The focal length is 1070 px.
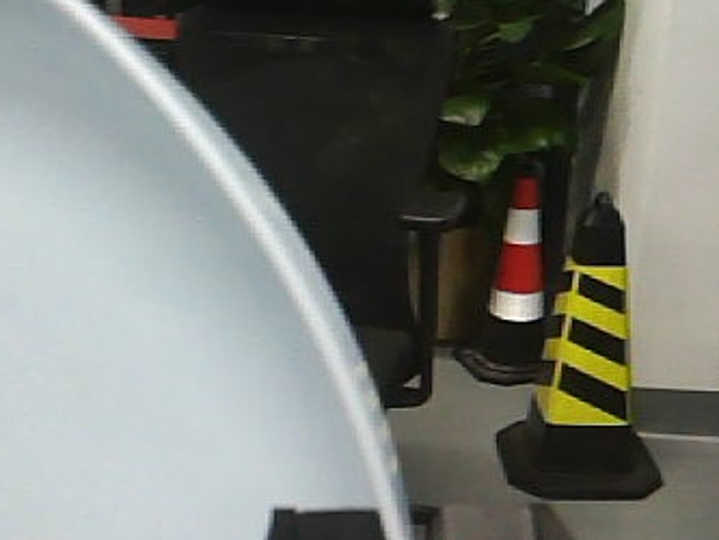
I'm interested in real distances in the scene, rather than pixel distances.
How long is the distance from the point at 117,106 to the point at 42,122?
0.014 metres

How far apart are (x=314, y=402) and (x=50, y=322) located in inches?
1.51

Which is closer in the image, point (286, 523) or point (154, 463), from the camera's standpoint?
point (286, 523)

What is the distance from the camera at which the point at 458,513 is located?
0.106 meters

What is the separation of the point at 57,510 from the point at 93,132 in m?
0.050

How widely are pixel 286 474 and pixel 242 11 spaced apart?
1.795 m

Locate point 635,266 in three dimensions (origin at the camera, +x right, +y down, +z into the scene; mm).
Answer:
(643, -8, 2462)

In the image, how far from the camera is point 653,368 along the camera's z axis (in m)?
2.510

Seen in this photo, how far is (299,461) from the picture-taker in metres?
0.130

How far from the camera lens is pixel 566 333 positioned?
7.693 feet

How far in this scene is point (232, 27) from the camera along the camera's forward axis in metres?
1.843

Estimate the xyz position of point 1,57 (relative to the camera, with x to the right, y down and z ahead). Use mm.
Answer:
(-44, -26, 136)

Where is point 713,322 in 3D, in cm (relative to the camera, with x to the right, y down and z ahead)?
(82.7, 12.4, 246.6)

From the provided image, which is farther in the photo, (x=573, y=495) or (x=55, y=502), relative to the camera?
(x=573, y=495)

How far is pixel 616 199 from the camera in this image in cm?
254.5

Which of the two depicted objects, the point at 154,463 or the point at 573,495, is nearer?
the point at 154,463

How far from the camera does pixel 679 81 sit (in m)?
2.329

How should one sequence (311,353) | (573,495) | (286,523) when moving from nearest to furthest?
(286,523)
(311,353)
(573,495)

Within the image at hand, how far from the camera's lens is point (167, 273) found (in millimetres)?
136

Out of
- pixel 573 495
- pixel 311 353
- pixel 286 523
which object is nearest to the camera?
pixel 286 523

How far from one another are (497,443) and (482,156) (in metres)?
0.704

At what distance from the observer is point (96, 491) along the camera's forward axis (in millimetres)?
141

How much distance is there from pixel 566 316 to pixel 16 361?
226.4 cm
